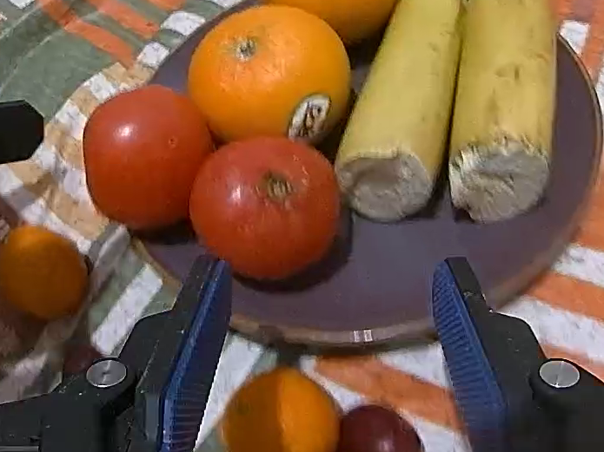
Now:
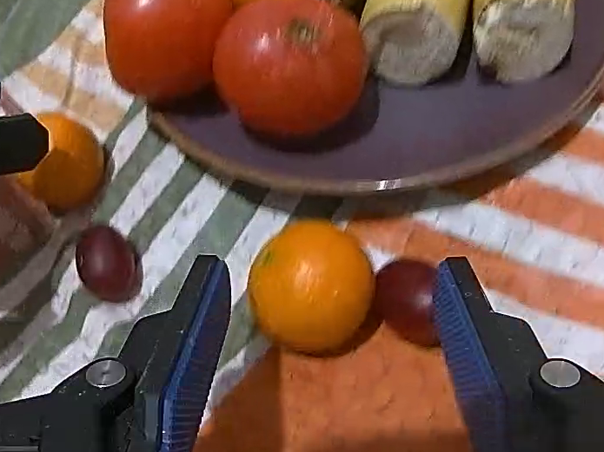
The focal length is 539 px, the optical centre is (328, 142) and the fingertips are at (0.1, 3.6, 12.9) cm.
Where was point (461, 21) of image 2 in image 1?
[436, 163]
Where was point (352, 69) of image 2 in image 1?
[325, 218]
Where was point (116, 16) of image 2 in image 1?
[97, 147]
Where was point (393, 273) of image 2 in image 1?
[357, 419]
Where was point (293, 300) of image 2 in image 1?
[260, 443]
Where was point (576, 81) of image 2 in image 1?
[550, 217]
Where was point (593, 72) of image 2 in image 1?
[567, 206]
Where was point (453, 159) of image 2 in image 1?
[419, 311]
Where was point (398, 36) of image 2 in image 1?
[372, 178]
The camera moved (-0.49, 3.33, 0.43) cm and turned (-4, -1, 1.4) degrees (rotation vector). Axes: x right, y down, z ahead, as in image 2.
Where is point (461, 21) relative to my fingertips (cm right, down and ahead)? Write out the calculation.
Match in image 1: (436, 163)
Lens distortion: small
Corrected for the turn = (436, 163) rotated by (4, 1, -1.4) degrees = (446, 123)
Parallax in y = 123 - 21 = 102 px
Pixels from centre = 123 - 142 = -19 px
Depth = (focal length * move down - pixels from centre * move ahead) / parallax = (539 * 3.33 - (-19) * 0.43) / 102 = (1794.87 - (-8.17)) / 102 = 1803.04 / 102 = 17.7 cm
Right of the camera: about 4.5 cm
Down from the camera: about -4.1 cm
Offset = (right, down, depth) - fingertips = (4.5, -4.1, 17.7) - (0.1, 3.6, 12.9) = (4.4, -7.7, 4.8) cm
Between the fingers? no
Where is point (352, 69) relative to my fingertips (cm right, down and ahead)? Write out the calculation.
Match in image 1: (325, 218)
Lens distortion: small
Corrected for the turn = (325, 218) rotated by (4, 1, -1.4) degrees = (336, 180)
Parallax in y = 180 - 69 = 111 px
Pixels from centre = 180 - 142 = 38 px
Depth = (focal length * move down - pixels from centre * move ahead) / parallax = (539 * 3.33 - 38 * 0.43) / 111 = (1794.87 - 16.34) / 111 = 1778.53 / 111 = 16.0 cm
Right of the camera = (x - centre x) * depth / focal length = (352 - 328) * 16.0 / 539 = 0.7 cm
Down from the camera = (y - centre y) * depth / focal length = (69 - 142) * 16.0 / 539 = -2.2 cm
Offset = (right, down, depth) - fingertips = (0.7, -2.2, 16.0) - (0.1, 3.6, 12.9) = (0.6, -5.8, 3.1) cm
Between the fingers? no
